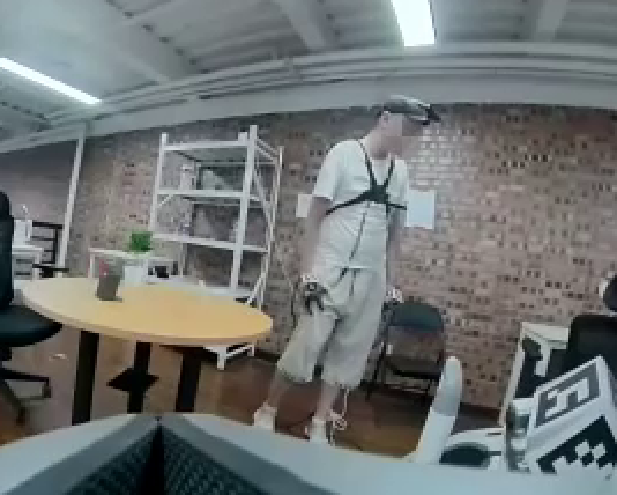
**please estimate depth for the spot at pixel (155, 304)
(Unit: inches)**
Its depth is about 70.2 inches.

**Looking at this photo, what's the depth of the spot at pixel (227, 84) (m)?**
The camera is 4.949 meters from the spot at pixel (227, 84).

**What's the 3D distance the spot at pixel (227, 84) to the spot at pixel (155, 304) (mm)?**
Close to 4251 millimeters.

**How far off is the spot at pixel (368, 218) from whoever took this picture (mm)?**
The depth is 2661 millimeters.

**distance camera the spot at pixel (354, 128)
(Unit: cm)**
Estimated at 500.4 centimeters.

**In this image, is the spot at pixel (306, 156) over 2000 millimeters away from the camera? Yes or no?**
Yes.

